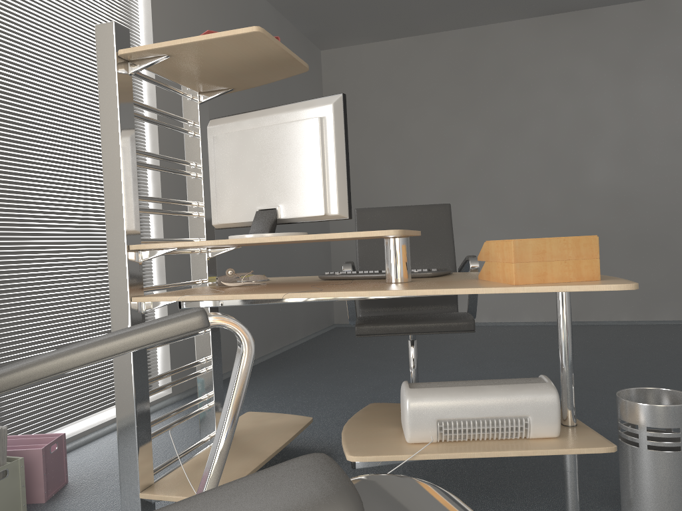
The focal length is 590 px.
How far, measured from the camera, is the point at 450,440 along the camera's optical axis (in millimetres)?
1691

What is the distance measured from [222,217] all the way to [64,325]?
1.31 m

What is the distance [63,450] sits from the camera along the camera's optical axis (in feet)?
7.38

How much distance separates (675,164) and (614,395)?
322 centimetres

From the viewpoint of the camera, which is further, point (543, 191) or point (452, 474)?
point (543, 191)

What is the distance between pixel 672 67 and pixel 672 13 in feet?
1.60

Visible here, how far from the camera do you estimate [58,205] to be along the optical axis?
9.06 feet

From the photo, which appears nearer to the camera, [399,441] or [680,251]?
[399,441]

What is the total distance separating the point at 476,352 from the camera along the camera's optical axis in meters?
4.52

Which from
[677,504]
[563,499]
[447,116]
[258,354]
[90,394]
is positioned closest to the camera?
[677,504]

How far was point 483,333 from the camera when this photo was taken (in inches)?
213

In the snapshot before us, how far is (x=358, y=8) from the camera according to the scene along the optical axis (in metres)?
5.29

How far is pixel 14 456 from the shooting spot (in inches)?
79.3

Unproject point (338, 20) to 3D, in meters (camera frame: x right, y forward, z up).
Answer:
(-0.03, 5.55, 2.21)

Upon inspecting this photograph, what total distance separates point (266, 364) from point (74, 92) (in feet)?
7.73

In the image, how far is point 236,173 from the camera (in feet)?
6.23

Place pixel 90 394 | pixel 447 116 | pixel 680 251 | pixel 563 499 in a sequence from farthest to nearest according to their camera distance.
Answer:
pixel 447 116, pixel 680 251, pixel 90 394, pixel 563 499

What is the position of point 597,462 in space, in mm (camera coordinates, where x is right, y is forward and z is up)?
(960, 2208, -773)

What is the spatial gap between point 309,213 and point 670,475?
1253mm

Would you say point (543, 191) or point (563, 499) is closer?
point (563, 499)

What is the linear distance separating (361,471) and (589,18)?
507 cm

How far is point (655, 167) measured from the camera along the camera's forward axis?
17.9 feet

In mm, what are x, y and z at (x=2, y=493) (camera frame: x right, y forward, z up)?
(-1100, 1918, -773)
